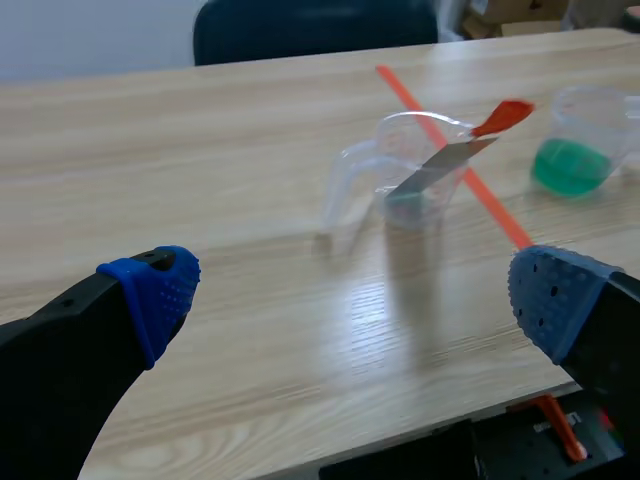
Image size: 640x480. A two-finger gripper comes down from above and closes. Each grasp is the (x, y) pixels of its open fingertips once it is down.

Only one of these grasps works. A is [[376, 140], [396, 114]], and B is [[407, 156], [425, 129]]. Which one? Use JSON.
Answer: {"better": "B", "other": "finger_hits_object"}

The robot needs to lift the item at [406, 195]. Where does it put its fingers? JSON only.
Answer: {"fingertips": [[462, 106], [530, 159]]}

